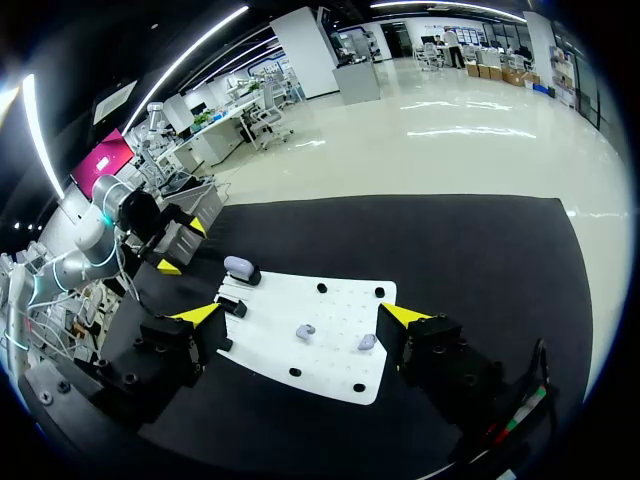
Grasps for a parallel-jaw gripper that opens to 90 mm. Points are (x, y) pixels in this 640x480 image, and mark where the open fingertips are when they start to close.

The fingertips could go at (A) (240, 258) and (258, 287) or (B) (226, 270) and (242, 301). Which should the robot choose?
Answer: A

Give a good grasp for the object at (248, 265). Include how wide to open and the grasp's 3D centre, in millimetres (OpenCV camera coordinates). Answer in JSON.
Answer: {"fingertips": [[235, 291], [255, 256]], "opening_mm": 71, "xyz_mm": [-104, 66, 338]}

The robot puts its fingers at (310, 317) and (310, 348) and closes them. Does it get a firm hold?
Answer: Yes

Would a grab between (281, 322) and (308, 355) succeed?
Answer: No

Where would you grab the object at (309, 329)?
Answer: [[295, 326], [318, 339]]

